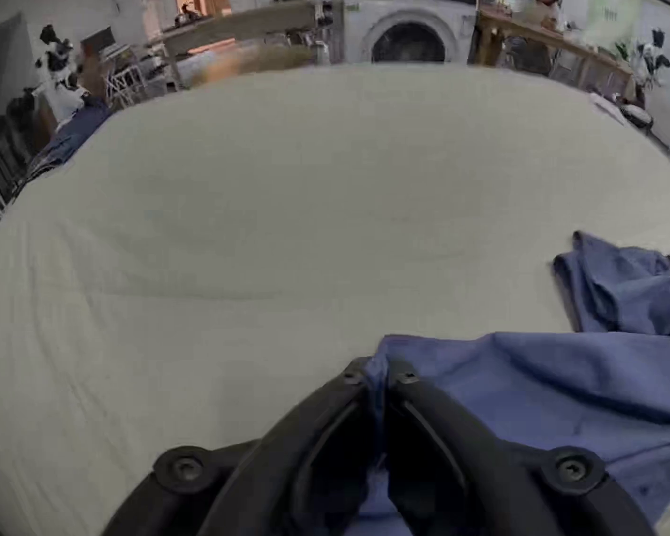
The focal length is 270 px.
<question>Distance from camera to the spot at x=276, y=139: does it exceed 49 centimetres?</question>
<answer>No</answer>
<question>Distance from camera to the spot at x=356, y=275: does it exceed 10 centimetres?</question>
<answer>Yes</answer>
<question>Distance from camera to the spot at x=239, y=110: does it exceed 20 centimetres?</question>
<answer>Yes</answer>
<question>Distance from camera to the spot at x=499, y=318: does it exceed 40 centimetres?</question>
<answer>No</answer>
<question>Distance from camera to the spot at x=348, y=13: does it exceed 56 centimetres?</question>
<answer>Yes</answer>
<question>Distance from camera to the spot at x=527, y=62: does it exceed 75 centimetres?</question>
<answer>Yes</answer>
